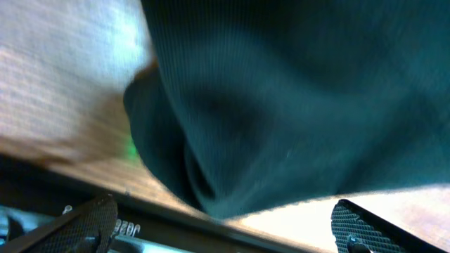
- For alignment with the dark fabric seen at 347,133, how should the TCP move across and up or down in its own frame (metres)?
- It's 0.053 metres right and 0.027 metres up in the gripper's frame.
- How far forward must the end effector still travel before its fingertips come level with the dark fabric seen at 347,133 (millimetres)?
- Around 16 millimetres forward.
